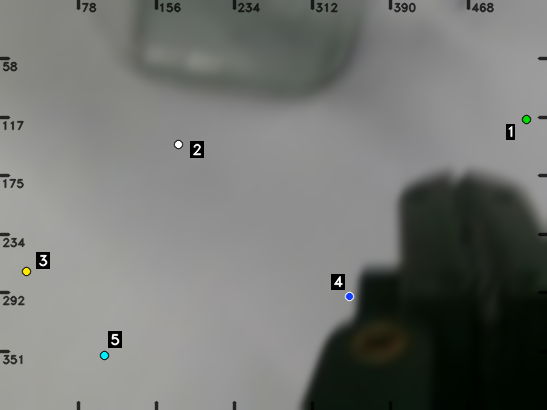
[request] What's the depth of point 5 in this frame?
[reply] 178 millimeters
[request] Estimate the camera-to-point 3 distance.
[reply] 191 millimeters
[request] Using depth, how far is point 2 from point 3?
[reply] 51 millimeters
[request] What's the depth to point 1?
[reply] 187 millimeters
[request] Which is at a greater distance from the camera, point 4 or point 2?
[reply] point 2
